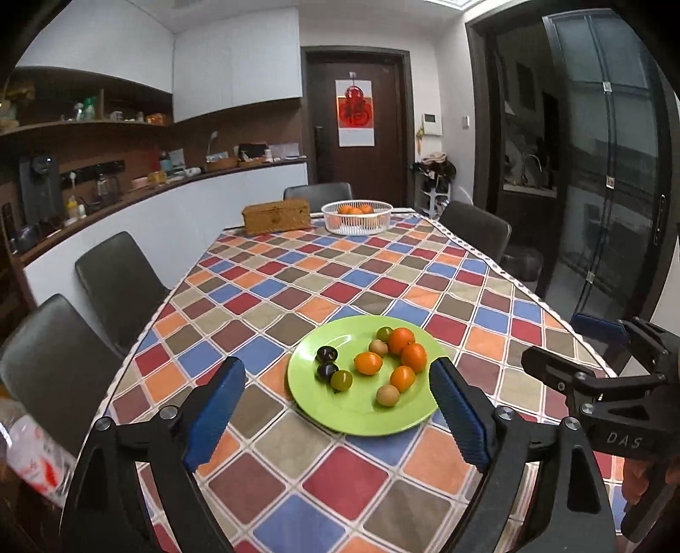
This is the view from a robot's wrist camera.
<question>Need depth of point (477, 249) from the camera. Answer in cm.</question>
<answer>Estimated at 71.5cm.</answer>
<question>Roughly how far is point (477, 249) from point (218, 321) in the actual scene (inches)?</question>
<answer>About 28.7in, straight-line.</answer>
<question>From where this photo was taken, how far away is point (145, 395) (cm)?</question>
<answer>30.6cm.</answer>
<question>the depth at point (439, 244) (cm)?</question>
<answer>77.7cm.</answer>
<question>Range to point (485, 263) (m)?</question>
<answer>It's about 0.643m away.</answer>
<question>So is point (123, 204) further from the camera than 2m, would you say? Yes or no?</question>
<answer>No.</answer>
